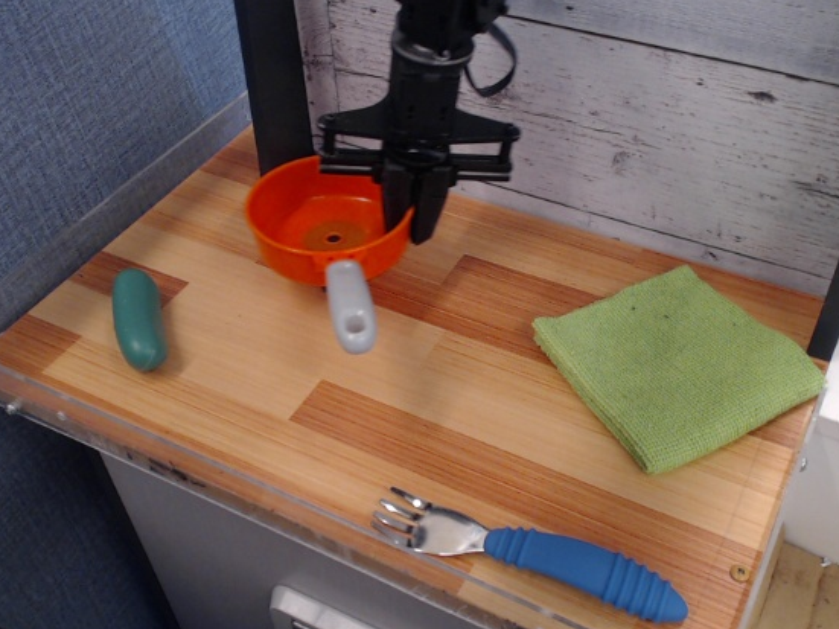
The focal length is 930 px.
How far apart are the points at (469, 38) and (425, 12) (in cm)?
3.0
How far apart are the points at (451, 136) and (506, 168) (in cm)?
3.9
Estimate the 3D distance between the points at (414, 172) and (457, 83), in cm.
5.7
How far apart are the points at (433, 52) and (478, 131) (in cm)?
5.5
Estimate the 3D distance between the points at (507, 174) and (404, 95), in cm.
7.6
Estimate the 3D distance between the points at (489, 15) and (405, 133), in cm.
6.8
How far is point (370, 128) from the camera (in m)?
0.46
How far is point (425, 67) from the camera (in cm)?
42.5
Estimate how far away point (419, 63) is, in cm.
42.4
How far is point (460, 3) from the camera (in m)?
0.41
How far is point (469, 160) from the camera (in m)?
0.48
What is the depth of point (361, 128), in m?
0.46
